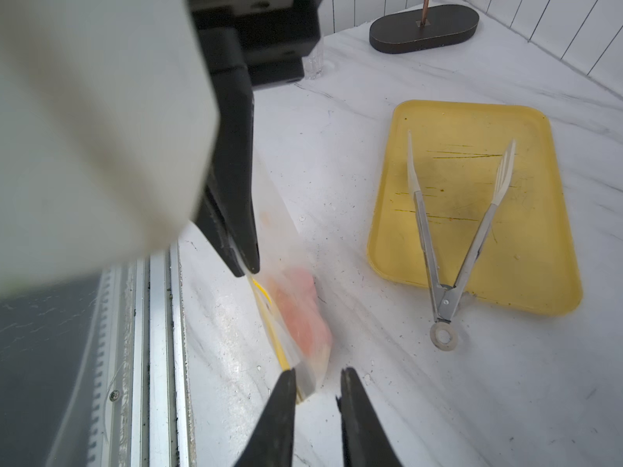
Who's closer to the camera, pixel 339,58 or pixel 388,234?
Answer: pixel 388,234
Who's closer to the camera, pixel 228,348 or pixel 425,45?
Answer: pixel 228,348
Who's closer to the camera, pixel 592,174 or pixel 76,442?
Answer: pixel 76,442
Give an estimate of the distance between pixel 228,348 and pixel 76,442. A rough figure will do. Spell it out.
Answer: seventeen centimetres
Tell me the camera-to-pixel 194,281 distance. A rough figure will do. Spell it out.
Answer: thirty-five centimetres
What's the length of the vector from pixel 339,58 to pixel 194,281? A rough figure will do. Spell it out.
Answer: fifty centimetres
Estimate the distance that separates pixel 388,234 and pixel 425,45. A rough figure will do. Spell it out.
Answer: forty-one centimetres
